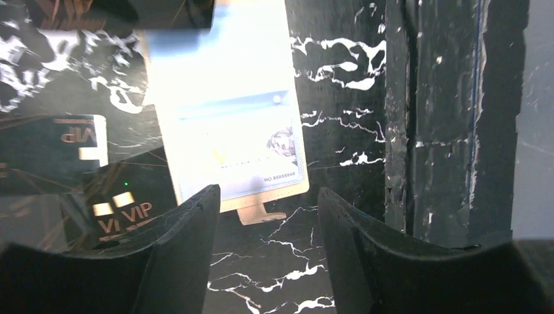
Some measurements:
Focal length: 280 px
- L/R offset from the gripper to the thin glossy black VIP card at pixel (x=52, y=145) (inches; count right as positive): -5.7
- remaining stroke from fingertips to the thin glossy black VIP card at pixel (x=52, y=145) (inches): 1.8
